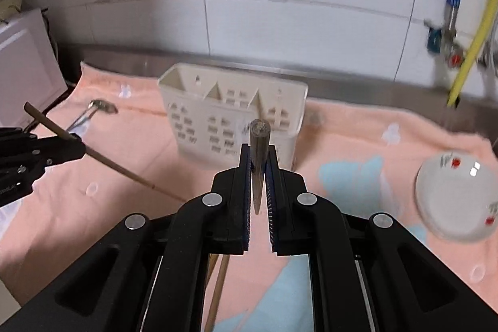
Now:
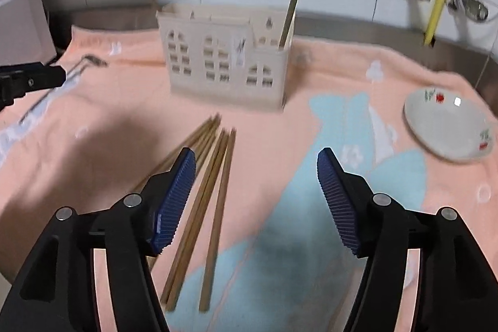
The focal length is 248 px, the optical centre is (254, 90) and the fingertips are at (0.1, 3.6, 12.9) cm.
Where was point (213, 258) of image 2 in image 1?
[211, 325]
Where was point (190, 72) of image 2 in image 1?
[196, 142]
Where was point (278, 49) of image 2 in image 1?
[287, 134]
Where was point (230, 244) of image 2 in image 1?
[226, 316]
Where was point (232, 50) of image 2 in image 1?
[237, 132]
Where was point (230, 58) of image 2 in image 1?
[236, 138]
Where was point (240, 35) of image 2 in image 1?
[245, 120]
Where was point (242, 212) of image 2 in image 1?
[239, 288]
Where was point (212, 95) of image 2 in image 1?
[218, 163]
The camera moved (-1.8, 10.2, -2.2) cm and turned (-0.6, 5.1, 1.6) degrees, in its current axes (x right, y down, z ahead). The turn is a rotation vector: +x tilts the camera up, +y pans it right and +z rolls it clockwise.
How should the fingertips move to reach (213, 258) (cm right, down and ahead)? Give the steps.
Match in image 1: (211, 325)
Lens distortion: too large to triangulate
Estimated depth ≈ 19.8 cm
Right of the camera ≈ -3.9 cm
Down from the camera ≈ 16.3 cm
From the fingertips = (right, down, depth) − fingertips = (-3.9, 16.3, 19.8) − (0.1, 3.6, 12.9) = (-4.0, 12.7, 6.9) cm
Would closing now pinch that exact spot? no
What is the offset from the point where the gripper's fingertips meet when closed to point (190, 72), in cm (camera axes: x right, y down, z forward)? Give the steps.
Match in image 1: (196, 142)
Lens distortion: small
Corrected for the turn = (196, 142) rotated by (0.6, -5.1, -1.6) degrees = (174, 143)
Parallax in y = 143 − 72 = 71 px
Pixels from centre = 143 − 90 = 53 px
Depth = (focal length × move down − pixels from centre × move ahead) / parallax = (248 × 10.2 − 53 × (-2.2)) / 71 = (2529.6 − (-116.6)) / 71 = 2646.2 / 71 = 37.3 cm
Right of the camera ≈ -9.8 cm
Down from the camera ≈ -2.6 cm
From the fingertips = (right, down, depth) − fingertips = (-9.8, -2.6, 37.3) − (0.1, 3.6, 12.9) = (-9.9, -6.2, 24.4) cm
Would closing now pinch that exact spot? no
